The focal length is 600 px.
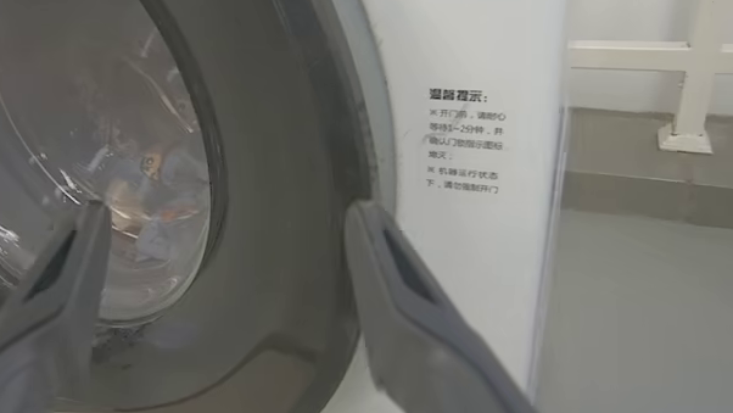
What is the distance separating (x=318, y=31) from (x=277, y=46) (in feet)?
0.051

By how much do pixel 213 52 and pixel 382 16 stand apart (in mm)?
66

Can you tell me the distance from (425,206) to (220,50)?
10.9cm

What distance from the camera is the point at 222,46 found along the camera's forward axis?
8.55 inches

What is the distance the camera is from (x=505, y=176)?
251mm

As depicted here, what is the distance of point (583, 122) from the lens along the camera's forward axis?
1.057 m

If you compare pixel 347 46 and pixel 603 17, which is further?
pixel 603 17

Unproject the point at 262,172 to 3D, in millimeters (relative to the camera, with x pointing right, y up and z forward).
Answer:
(-41, 13, 239)

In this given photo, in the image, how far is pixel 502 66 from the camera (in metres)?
0.228

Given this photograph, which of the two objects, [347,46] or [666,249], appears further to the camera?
[666,249]

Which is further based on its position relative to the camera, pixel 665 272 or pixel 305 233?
pixel 665 272

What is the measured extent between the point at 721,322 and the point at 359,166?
0.739m

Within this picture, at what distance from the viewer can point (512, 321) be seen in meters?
0.286

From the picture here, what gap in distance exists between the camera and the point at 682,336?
2.631 feet

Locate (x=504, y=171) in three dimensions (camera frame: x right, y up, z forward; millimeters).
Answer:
(51, 14, 250)

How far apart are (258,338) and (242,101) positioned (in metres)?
0.116

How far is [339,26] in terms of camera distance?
207 mm

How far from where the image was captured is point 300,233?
0.246m

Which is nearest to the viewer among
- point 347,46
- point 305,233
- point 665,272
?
point 347,46

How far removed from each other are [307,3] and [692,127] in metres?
0.913

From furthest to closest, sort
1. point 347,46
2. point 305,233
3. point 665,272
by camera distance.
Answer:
1. point 665,272
2. point 305,233
3. point 347,46

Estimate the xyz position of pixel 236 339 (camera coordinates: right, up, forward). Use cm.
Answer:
(-6.2, -6.4, 29.1)

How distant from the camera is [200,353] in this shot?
12.22 inches
